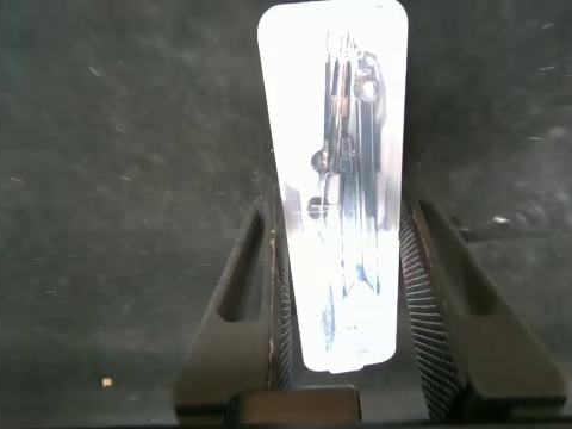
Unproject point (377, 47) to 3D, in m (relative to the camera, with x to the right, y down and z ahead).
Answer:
(0.024, -0.045, 0.101)

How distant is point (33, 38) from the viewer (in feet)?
0.382

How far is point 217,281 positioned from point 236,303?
0.079 metres

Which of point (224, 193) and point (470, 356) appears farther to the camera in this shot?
point (224, 193)

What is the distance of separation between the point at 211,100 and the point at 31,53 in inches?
2.10

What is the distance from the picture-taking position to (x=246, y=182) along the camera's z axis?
0.463ft

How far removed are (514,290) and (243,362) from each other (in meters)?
0.154

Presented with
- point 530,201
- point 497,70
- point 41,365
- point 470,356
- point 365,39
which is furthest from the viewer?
point 41,365

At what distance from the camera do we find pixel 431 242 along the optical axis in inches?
3.65

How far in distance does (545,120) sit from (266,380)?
137 mm

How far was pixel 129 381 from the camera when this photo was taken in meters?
0.183

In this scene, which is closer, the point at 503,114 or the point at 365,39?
the point at 365,39

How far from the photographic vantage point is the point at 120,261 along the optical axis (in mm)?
153

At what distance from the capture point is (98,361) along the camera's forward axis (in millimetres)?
176

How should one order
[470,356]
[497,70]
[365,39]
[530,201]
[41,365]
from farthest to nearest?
[41,365], [530,201], [497,70], [365,39], [470,356]

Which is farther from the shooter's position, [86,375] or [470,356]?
[86,375]

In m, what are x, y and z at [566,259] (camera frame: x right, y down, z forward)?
(0.127, 0.020, 0.166)

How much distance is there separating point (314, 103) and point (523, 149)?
0.090 meters

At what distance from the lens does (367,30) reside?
10.0 cm

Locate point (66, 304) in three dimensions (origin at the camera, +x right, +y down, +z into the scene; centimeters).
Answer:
(-8.9, 3.6, 16.0)

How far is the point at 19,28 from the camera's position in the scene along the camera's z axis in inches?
4.53

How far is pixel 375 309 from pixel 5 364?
161mm

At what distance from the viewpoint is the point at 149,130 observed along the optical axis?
0.428ft
